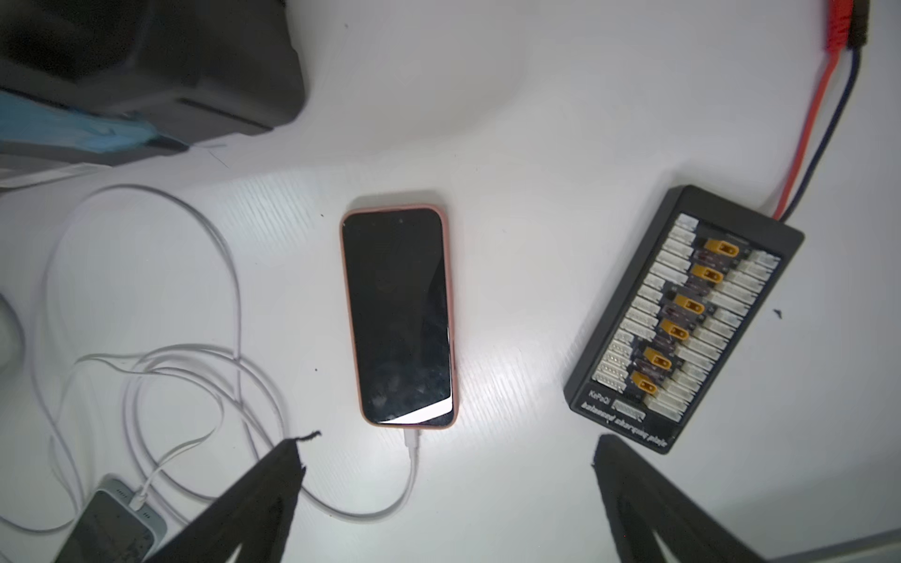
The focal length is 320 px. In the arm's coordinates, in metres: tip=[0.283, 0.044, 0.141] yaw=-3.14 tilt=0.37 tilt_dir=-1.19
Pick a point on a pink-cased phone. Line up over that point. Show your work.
Pink-cased phone: pixel (399, 317)
Going straight down, the gripper lands at: (473, 332)
Error right in the picture ≈ -0.051 m
Error up in the picture ≈ 0.010 m
Picture right, in the arm's axes = (cos(yaw), sin(yaw)) = (cos(-3.14), sin(-3.14)) = (-1.000, -0.002)
Picture up, in the arm's axes = (-sin(yaw), cos(yaw)) = (0.002, -1.000)
Move = error right × picture right + error up × picture up = -0.051 × (-1.000, -0.002) + 0.010 × (0.002, -1.000) = (0.051, -0.010) m
New position = tip + move = (0.283, 0.044) + (0.051, -0.010) = (0.334, 0.034) m
Length of the move = √(0.051² + (-0.010)²) = 0.052 m
Lined up to begin with (within 0.02 m)? 0.052 ≥ 0.02, so no
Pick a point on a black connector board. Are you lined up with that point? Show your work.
Black connector board: pixel (683, 322)
Going straight down, the gripper lands at: (473, 332)
Error right in the picture ≈ 0.123 m
Error up in the picture ≈ 0.018 m
Picture right, in the arm's axes = (cos(yaw), sin(yaw)) = (cos(-3.14), sin(-3.14)) = (-1.000, -0.002)
Picture up, in the arm's axes = (-sin(yaw), cos(yaw)) = (0.002, -1.000)
Move = error right × picture right + error up × picture up = 0.123 × (-1.000, -0.002) + 0.018 × (0.002, -1.000) = (-0.123, -0.018) m
New position = tip + move = (0.283, 0.044) + (-0.123, -0.018) = (0.160, 0.026) m
Length of the move = √((-0.123)² + (-0.018)²) = 0.124 m
Lined up (within 0.02 m)? 0.124 ≥ 0.02, so no
